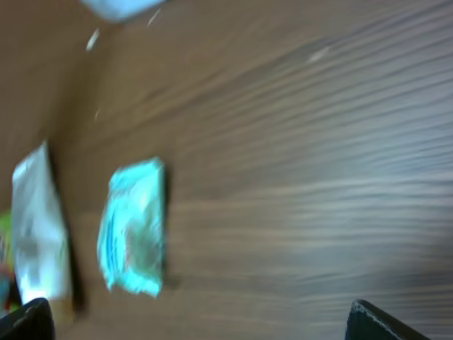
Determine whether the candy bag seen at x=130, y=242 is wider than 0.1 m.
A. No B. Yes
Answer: A.
